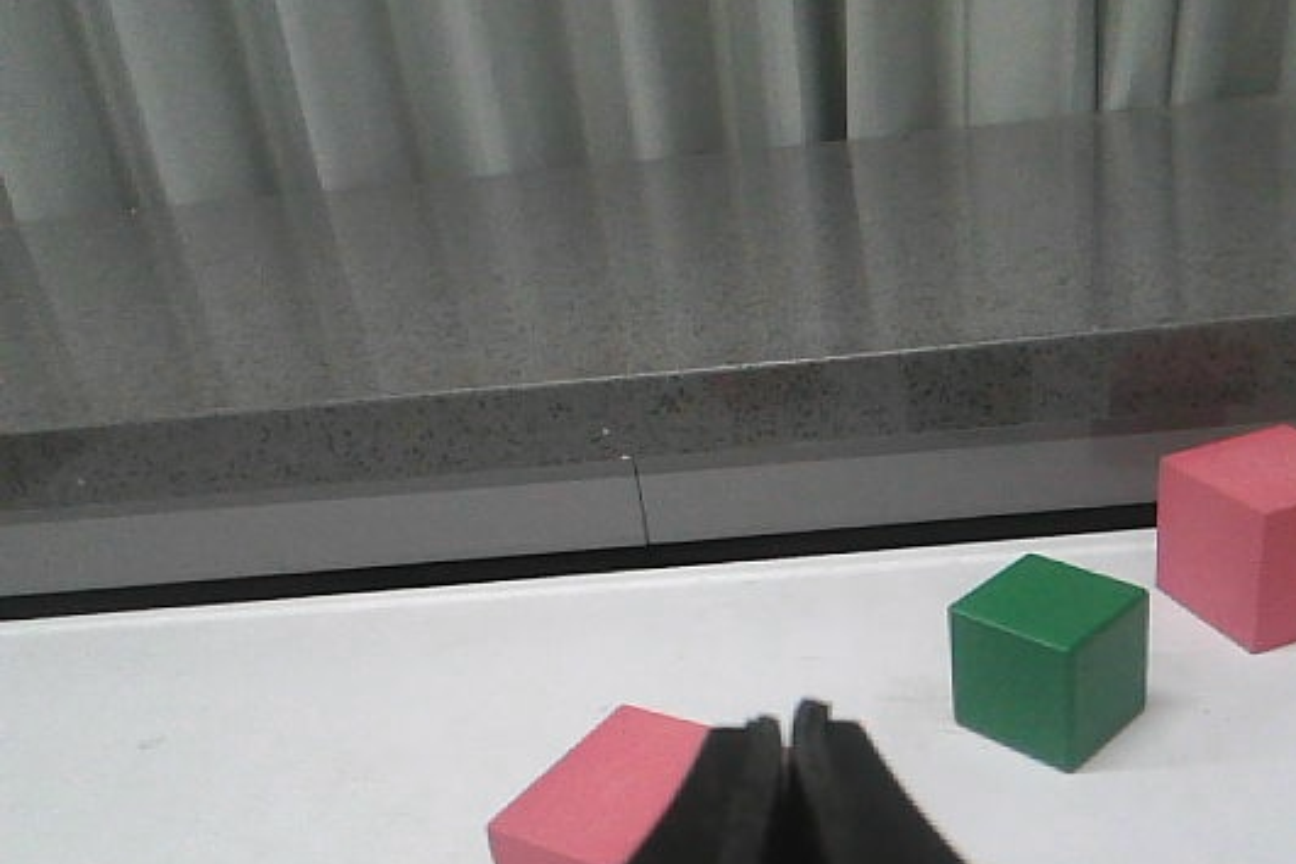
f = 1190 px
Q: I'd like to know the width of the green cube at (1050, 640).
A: 70 mm
